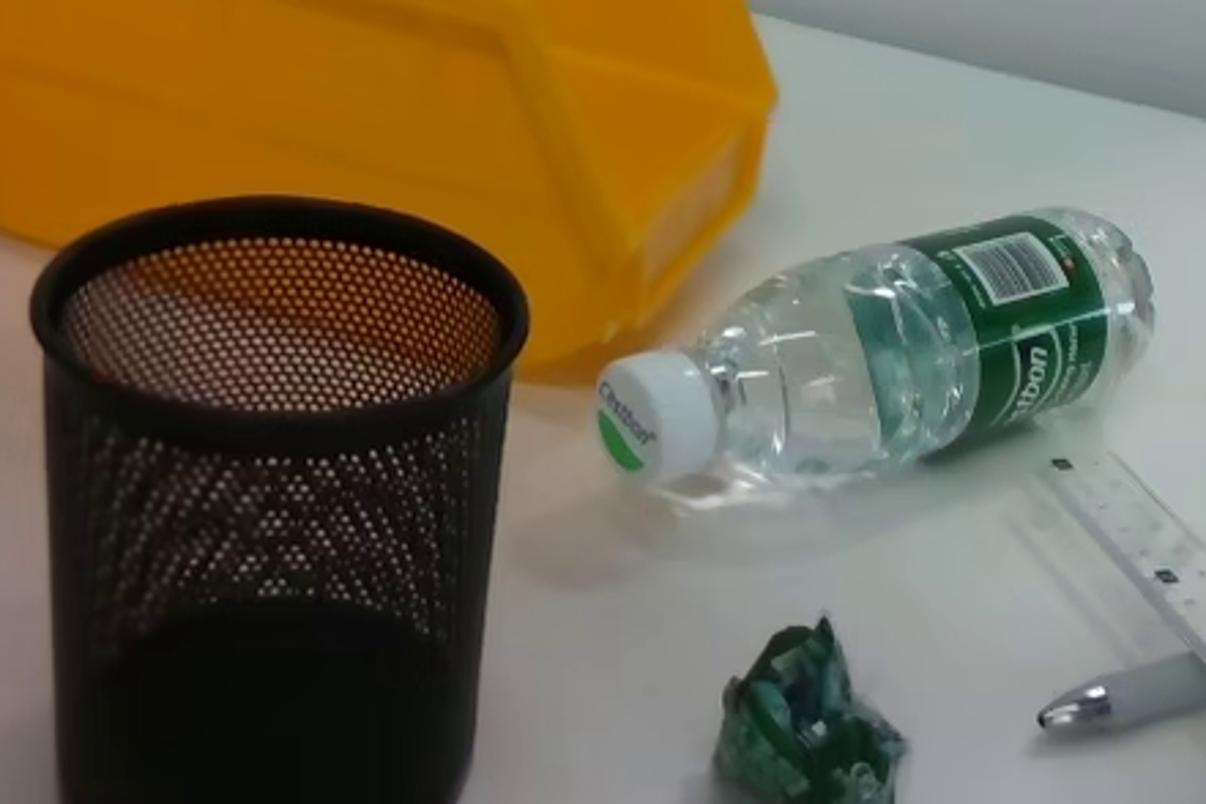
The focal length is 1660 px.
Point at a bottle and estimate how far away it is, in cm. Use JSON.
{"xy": [887, 348], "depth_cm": 42.7}
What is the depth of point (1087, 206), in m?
0.658
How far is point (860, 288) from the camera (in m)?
0.434
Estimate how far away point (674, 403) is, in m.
0.399
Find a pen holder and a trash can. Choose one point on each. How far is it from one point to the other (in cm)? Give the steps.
Pen holder: at (274, 553), depth ≈ 26.9 cm
Trash can: at (329, 6), depth ≈ 42.6 cm
Difference across the image ≈ 11.6 cm
Depth difference = 42.6 - 26.9 = 15.7 cm
Straight-line distance = sqrt(difference across the image^2 + depth difference^2) = sqrt(11.6^2 + 15.7^2) = 19.5 cm
